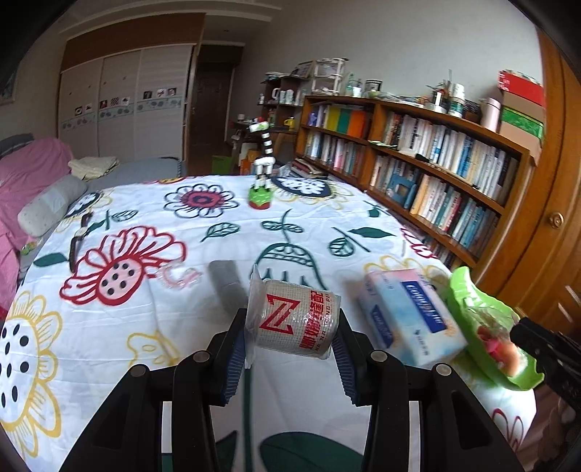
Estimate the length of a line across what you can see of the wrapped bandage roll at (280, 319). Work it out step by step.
Real span ≈ 4.4 cm
Edges: (246, 315), (337, 326)
Span in the image = sqrt((337 - 246)^2 + (326 - 315)^2) = 92 px
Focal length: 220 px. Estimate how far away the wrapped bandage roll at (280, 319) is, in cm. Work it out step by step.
Distance = focal length * real span / span in the image = 220 * 4.4 / 92 = 10.5 cm
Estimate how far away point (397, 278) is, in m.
0.236
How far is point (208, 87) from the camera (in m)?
3.737
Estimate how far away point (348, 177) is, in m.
1.286
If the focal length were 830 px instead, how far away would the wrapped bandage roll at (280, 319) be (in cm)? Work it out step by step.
Distance = focal length * real span / span in the image = 830 * 4.4 / 92 = 39.7 cm
